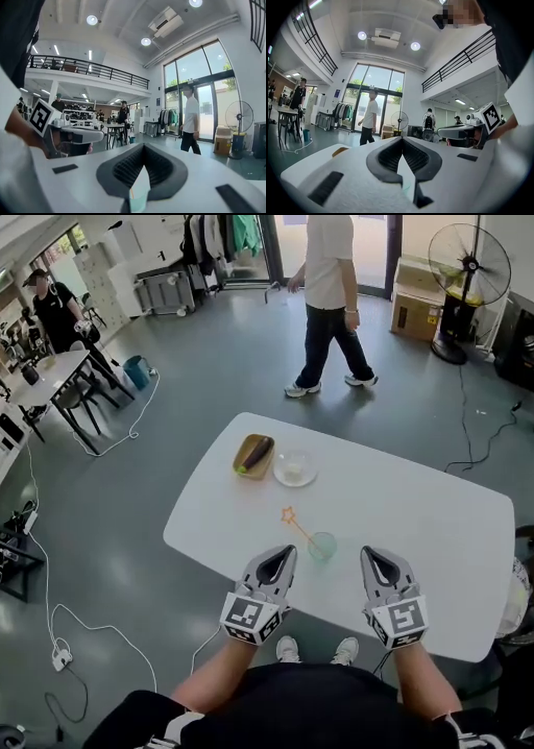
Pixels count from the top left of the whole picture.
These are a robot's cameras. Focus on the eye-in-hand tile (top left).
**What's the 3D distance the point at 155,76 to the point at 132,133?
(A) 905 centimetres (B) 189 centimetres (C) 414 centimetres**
C

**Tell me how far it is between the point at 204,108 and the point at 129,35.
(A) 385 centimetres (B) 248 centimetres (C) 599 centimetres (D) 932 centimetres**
C

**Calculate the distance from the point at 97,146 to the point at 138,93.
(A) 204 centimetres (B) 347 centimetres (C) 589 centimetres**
B

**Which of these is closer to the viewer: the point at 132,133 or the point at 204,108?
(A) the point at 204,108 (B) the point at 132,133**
A

